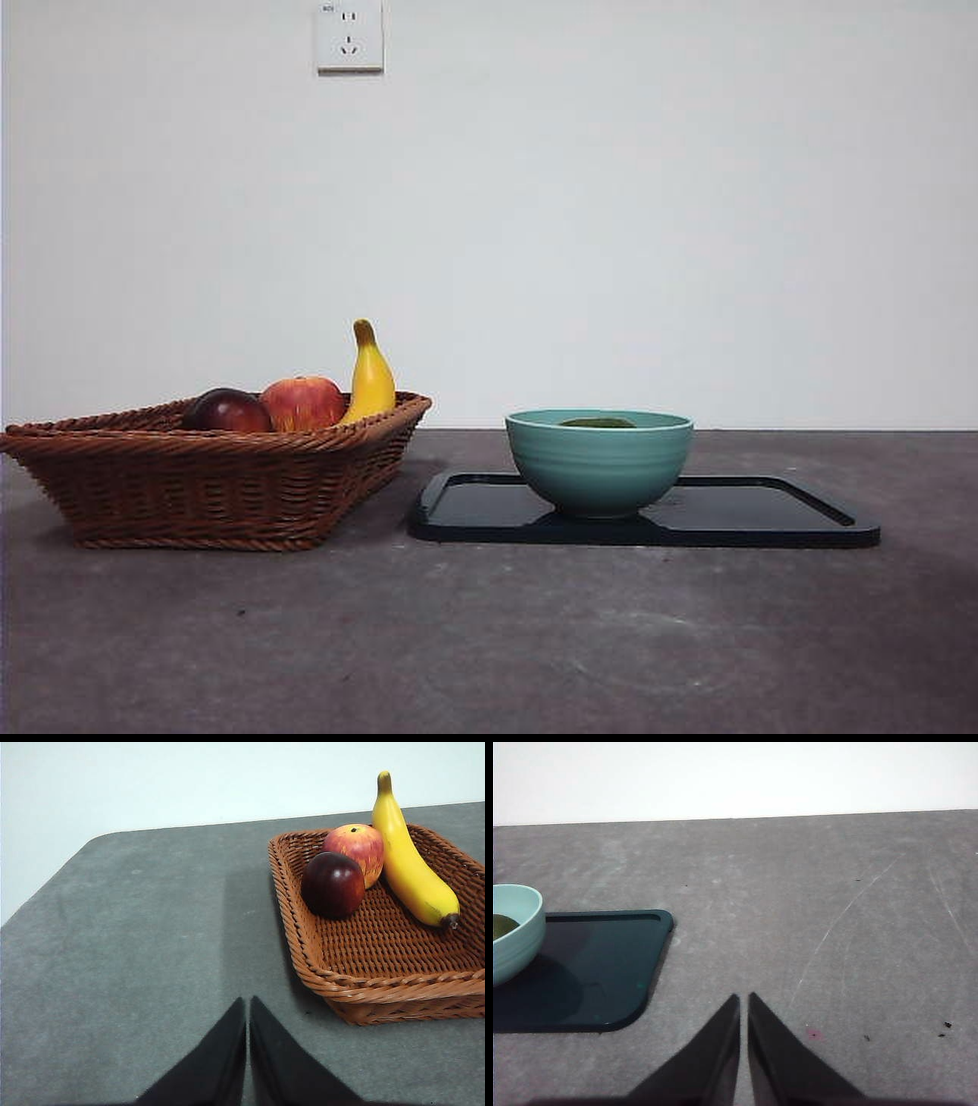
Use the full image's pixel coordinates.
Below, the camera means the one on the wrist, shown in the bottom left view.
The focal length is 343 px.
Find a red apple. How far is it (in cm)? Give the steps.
Location: (357, 849)
Edge pixels: (336, 828), (382, 869)
Apparent span = sqrt((382 - 336)^2 + (869 - 828)^2) = 62 px
Real span ≈ 6.8 cm
Distance = focal length * real span / apparent span = 343 * 6.8 / 62 = 37.6 cm
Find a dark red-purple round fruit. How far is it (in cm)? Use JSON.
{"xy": [333, 884], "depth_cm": 32.8}
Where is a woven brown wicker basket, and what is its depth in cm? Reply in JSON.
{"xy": [378, 969], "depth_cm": 29.1}
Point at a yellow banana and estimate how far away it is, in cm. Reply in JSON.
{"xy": [409, 866], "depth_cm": 35.5}
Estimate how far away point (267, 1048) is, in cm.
8.6
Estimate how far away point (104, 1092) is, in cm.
22.7
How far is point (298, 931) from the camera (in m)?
0.25
